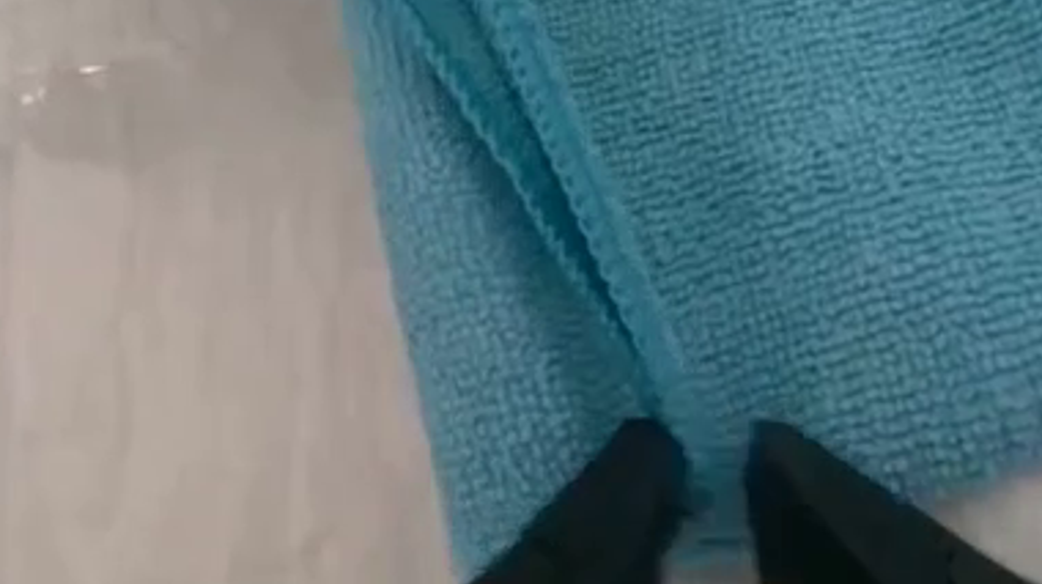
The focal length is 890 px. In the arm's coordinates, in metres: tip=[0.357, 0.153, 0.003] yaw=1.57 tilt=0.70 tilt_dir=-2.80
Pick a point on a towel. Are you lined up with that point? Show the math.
Towel: pixel (936, 127)
Going straight down, the gripper lands at: (720, 450)
Error right in the picture ~ 0.030 m
Error up in the picture ~ 0.042 m
Picture right, in the arm's axes = (cos(yaw), sin(yaw)) = (cos(1.57), sin(1.57)) = (0.001, 1.000)
Picture up, in the arm's axes = (-sin(yaw), cos(yaw)) = (-1.000, 0.001)
Move = error right * picture right + error up * picture up = 0.030 * (0.001, 1.000) + 0.042 * (-1.000, 0.001) = (-0.042, 0.030) m
New position = tip + move = (0.357, 0.153) + (-0.042, 0.030) = (0.315, 0.183) m
Distance to move = sqrt((-0.042)**2 + 0.030**2) = 0.052 m
Lined up (within 0.02 m)? 0.052 >= 0.02, so no
